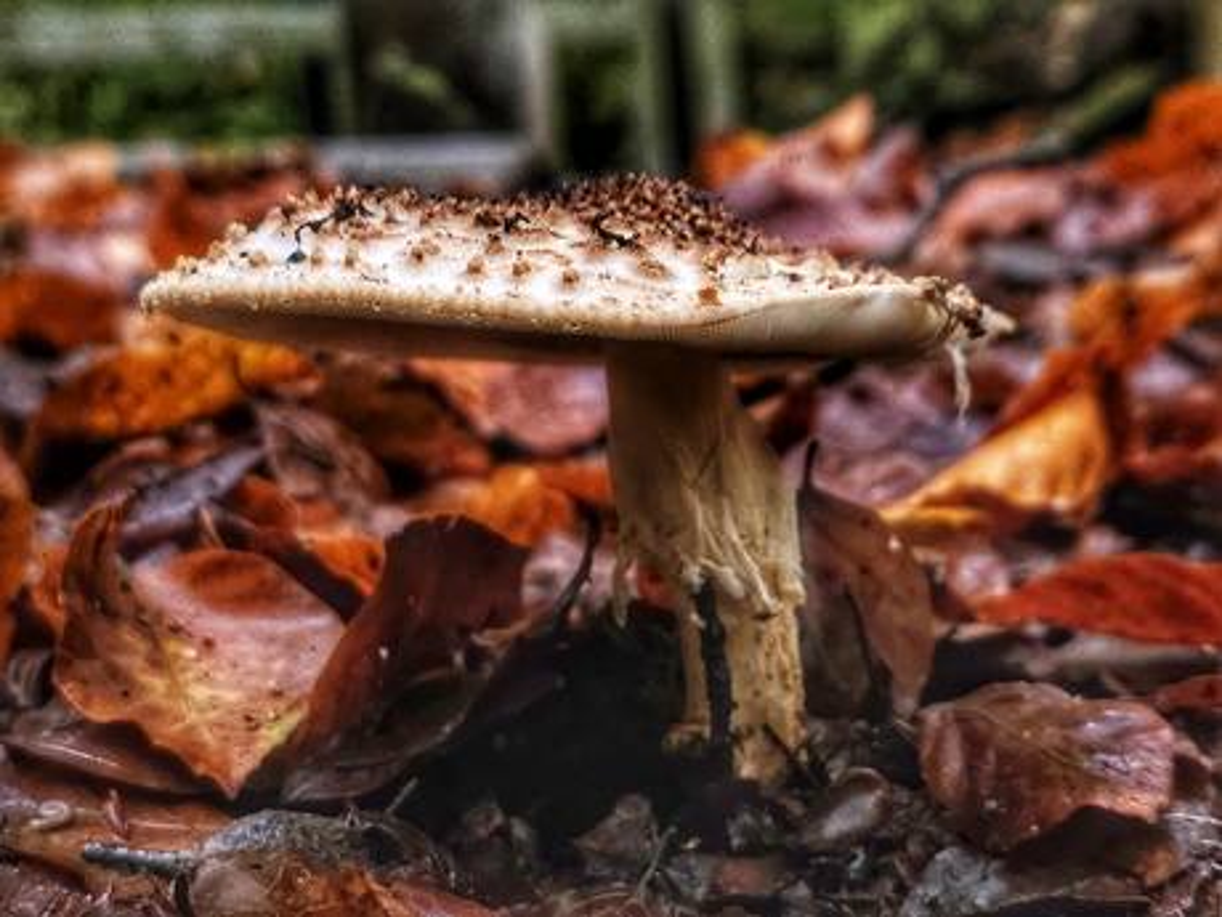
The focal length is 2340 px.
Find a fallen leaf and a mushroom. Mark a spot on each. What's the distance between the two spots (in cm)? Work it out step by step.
Fallen leaf: pixel (189, 649), depth ≈ 33.9 cm
Mushroom: pixel (652, 352), depth ≈ 32.5 cm
Gap across the image ≈ 7.9 cm
Depth gap = 33.9 - 32.5 = 1.4 cm
Distance = √(gap across the image² + depth gap²) = √(7.9² + 1.4²) = 8.0 cm
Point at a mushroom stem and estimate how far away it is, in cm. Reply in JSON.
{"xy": [715, 538], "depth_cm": 33.4}
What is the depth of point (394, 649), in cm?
34.0
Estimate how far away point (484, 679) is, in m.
0.343
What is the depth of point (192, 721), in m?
0.325
